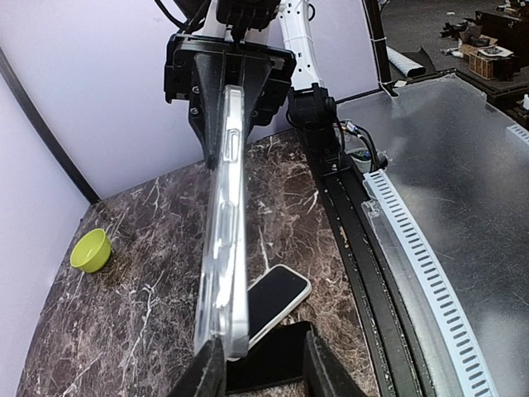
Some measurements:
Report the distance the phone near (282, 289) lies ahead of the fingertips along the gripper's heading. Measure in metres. 0.229
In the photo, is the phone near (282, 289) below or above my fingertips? above
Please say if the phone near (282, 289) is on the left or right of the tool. right
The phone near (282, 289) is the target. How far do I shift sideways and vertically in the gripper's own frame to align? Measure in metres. right by 0.030, down by 0.175
